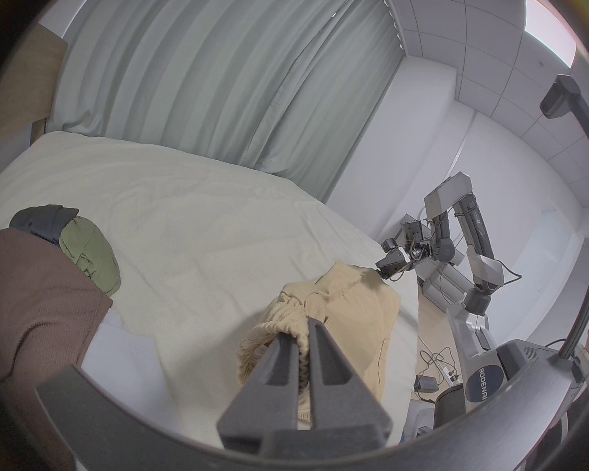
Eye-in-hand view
### What's the depth to the surface at [392, 205], in cm? Roughly is fine. Say it as you would aloud.
two hundred eight centimetres

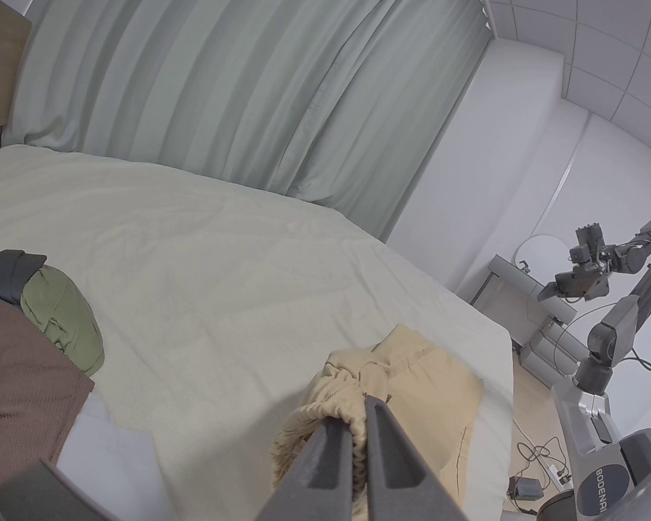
### What's the depth to the surface at [413, 126], in cm? Roughly is fine. Say it as you would aloud.
one hundred sixty-nine centimetres

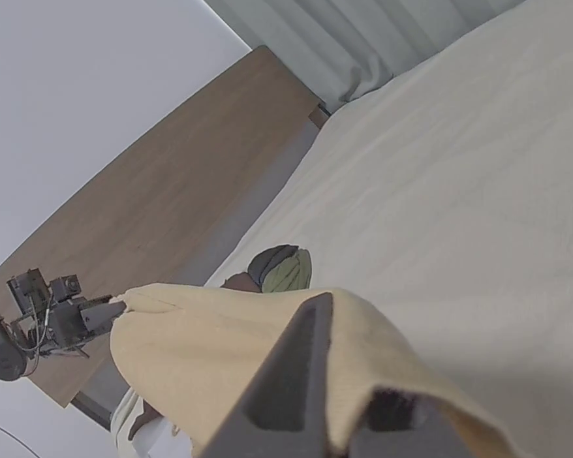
### What's the depth to the surface at [406, 229], in cm? Roughly is fine. Say it as you would aloud.
fifty-two centimetres

